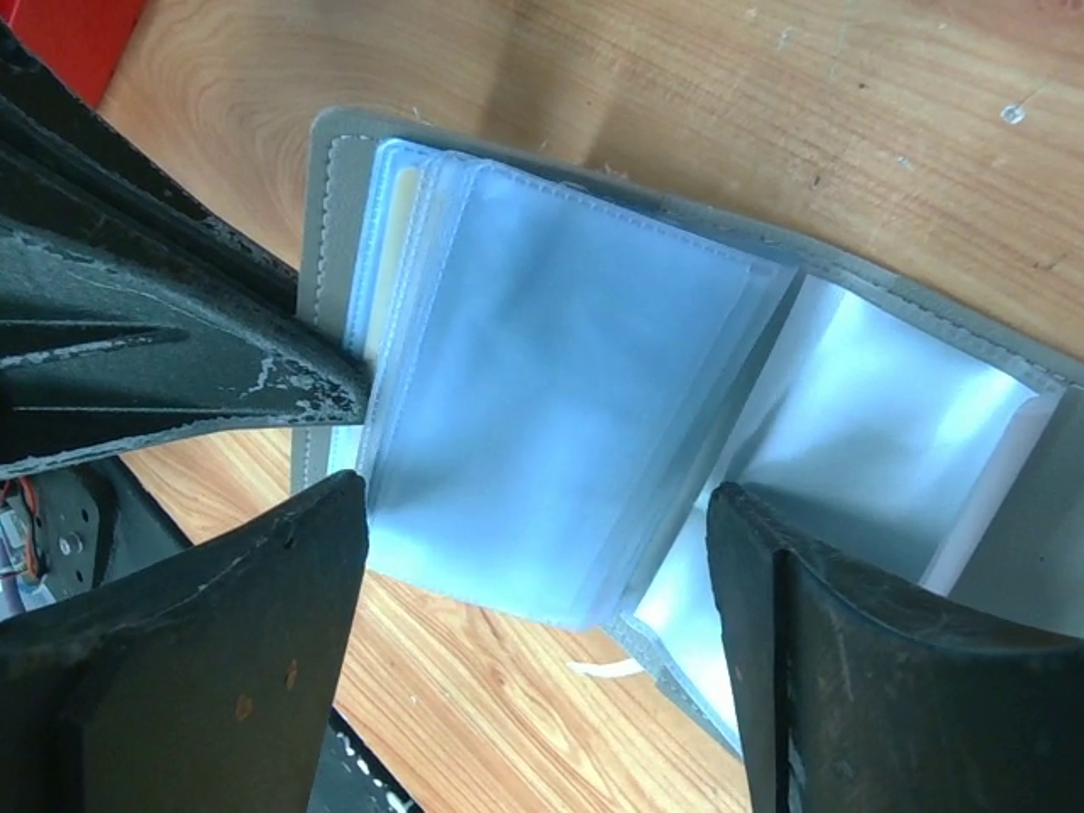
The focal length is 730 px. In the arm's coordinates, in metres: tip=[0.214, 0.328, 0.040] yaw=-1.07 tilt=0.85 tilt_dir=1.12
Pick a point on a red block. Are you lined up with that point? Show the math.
Red block: pixel (77, 33)
Spot straight below the gripper: (536, 490)
Offset right in the picture ≈ -0.180 m
Offset up in the picture ≈ 0.115 m
Picture right, in the arm's axes = (cos(yaw), sin(yaw)) = (cos(-1.07), sin(-1.07)) = (0.480, -0.877)
Picture up, in the arm's axes = (-sin(yaw), cos(yaw)) = (0.877, 0.480)
Move = offset right × picture right + offset up × picture up = -0.180 × (0.480, -0.877) + 0.115 × (0.877, 0.480) = (0.014, 0.213) m
Target = tip + move = (0.214, 0.328) + (0.014, 0.213) = (0.228, 0.541) m
Length of the move = √(0.014² + 0.213²) = 0.213 m
Lined up (within 0.02 m)? 0.213 ≥ 0.02, so no
